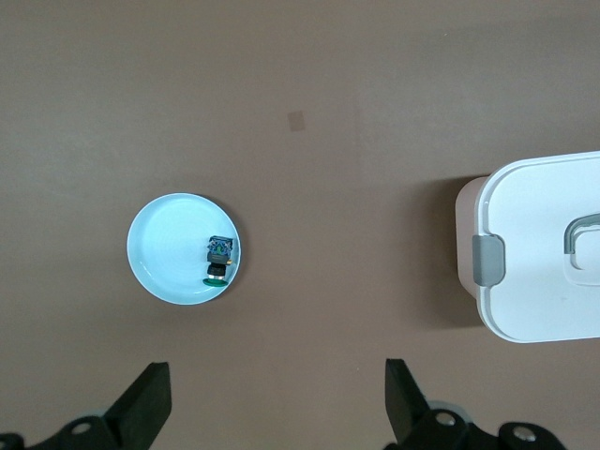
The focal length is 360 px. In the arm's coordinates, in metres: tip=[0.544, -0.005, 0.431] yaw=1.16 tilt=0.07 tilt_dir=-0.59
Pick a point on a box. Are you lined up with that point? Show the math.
Box: pixel (534, 254)
Going straight down, the gripper lands at: (300, 225)
Offset right in the picture ≈ 0.294 m
Offset up in the picture ≈ -0.018 m
Picture right, in the arm's axes = (cos(yaw), sin(yaw)) = (cos(1.16), sin(1.16)) = (0.399, 0.917)
Picture up, in the arm's axes = (-sin(yaw), cos(yaw)) = (-0.917, 0.399)
Move = offset right × picture right + offset up × picture up = 0.294 × (0.399, 0.917) + (-0.018) × (-0.917, 0.399) = (0.134, 0.262) m
New position = tip + move = (0.544, -0.005) + (0.134, 0.262) = (0.678, 0.257) m
Distance to move = √(0.134² + 0.262²) = 0.294 m
Lined up (within 0.02 m)? 0.294 ≥ 0.02, so no
